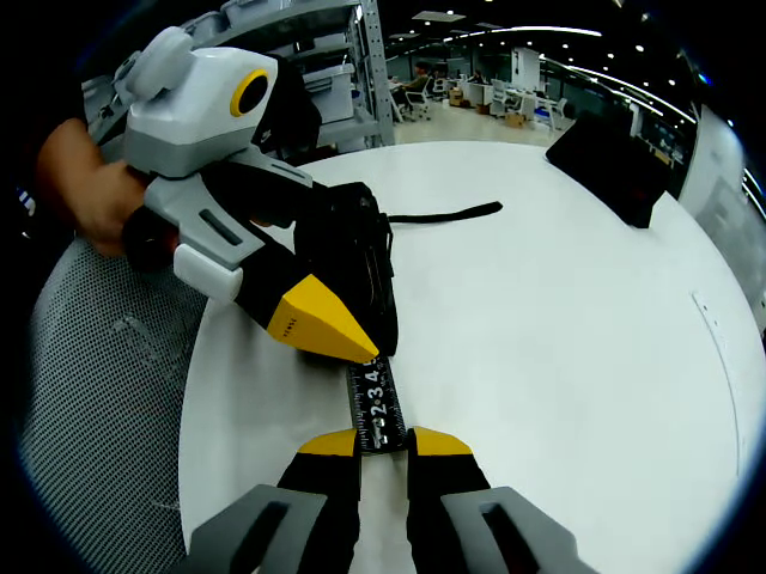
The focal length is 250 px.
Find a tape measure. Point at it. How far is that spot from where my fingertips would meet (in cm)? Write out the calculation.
Where the fingertips would meet: at (392, 418), depth: about 12.5 cm
Tape measure: at (376, 409), depth: about 11.0 cm
Forward = object depth - fingertip depth = 11.0 - 12.5 = -1.5 cm
Right of the fingertips: about -0.8 cm
Down from the fingertips: about -1.3 cm
Distance = sqrt(forward^2 + right^2 + down^2) = sqrt((-1.5)^2 + (-0.8)^2 + (-1.3)^2) = 2.1 cm
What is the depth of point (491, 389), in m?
0.136
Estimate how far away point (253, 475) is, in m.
0.115
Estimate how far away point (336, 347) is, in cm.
12.0
